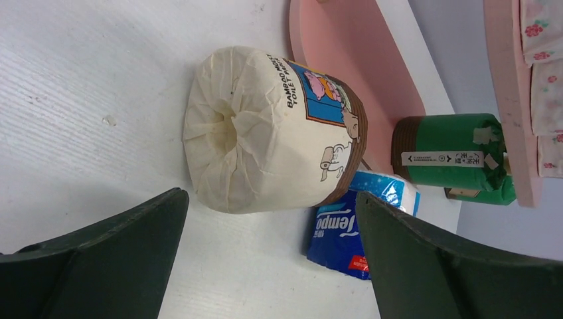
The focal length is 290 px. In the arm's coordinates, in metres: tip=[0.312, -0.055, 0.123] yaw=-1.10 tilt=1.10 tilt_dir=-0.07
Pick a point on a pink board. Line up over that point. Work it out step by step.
Pink board: pixel (342, 42)
Spot straight below the gripper: (172, 181)
Gap right in the image ~ 0.188 m
Gap up in the image ~ 0.156 m
Image right, in the arm's axes = (cos(yaw), sin(yaw)) = (cos(-1.10), sin(-1.10)) = (0.454, -0.891)
Image up, in the arm's axes = (-sin(yaw), cos(yaw)) = (0.891, 0.454)
Move = gap right * image right + gap up * image up = 0.188 * (0.454, -0.891) + 0.156 * (0.891, 0.454) = (0.224, -0.097) m
Goal = tip + move = (0.312, -0.055) + (0.224, -0.097) = (0.536, -0.152) m
Length of the move = sqrt(0.224**2 + (-0.097)**2) = 0.244 m
Already lined up (within 0.02 m)? 0.244 >= 0.02, so no
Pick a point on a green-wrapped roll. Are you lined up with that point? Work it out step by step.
Green-wrapped roll: pixel (448, 147)
Spot straight below the gripper: (172, 181)
Gap right in the image ~ 0.315 m
Gap up in the image ~ 0.035 m
Image right, in the arm's axes = (cos(yaw), sin(yaw)) = (cos(-1.10), sin(-1.10)) = (0.454, -0.891)
Image up, in the arm's axes = (-sin(yaw), cos(yaw)) = (0.891, 0.454)
Move = gap right * image right + gap up * image up = 0.315 * (0.454, -0.891) + 0.035 * (0.891, 0.454) = (0.174, -0.265) m
Goal = tip + move = (0.312, -0.055) + (0.174, -0.265) = (0.486, -0.320) m
Length of the move = sqrt(0.174**2 + (-0.265)**2) = 0.317 m
Lined up (within 0.02 m)? 0.317 >= 0.02, so no
